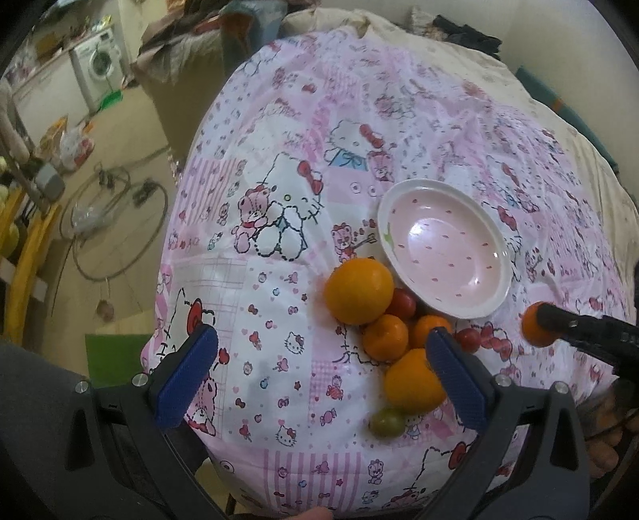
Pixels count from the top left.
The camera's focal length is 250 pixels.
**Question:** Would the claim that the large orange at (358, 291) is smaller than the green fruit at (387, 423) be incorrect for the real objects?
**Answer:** Yes.

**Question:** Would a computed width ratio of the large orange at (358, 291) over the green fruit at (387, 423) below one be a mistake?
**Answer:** Yes.

